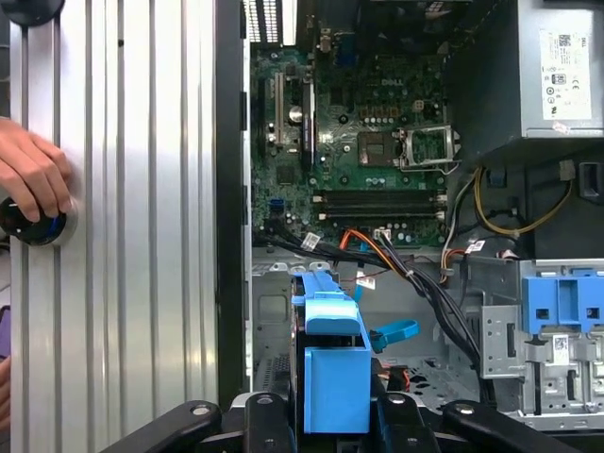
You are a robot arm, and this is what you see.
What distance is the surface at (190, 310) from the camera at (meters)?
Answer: 0.467 meters from the camera.
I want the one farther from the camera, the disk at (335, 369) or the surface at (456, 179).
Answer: I think the surface at (456, 179).
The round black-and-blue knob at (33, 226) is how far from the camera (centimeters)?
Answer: That's 41.5 centimeters.
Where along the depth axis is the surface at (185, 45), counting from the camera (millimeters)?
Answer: 474 millimeters.
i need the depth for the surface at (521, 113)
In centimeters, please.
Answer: That's 31.9 centimeters.
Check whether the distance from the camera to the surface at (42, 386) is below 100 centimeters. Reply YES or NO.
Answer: YES
